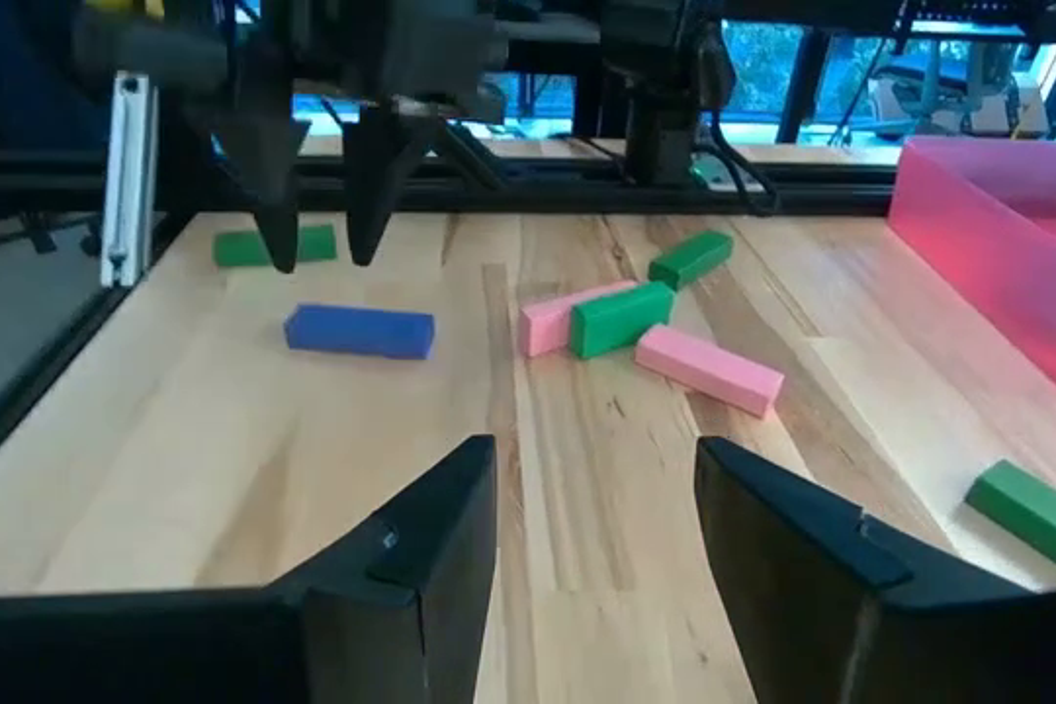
Q: Looking through the camera, how would the pink block located at column 685, row 358 have to move, left/right, up/down and forward/back, to end up at the green block located at column 611, row 321? (Unit: m) No need to be exact. Count right and up and forward as positive. Answer in JSON.
A: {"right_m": -0.04, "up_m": 0.02, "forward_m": 0.01}
Q: I need the blue block located at column 325, row 329 at the pink block located at column 685, row 358. Do I move it left or right in the picture? Answer in JSON.
A: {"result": "right"}
Q: Would the green block located at column 611, row 321 be narrow enough to fit between fingers spread 0.04 meters apart? Answer in JSON.
A: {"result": true}
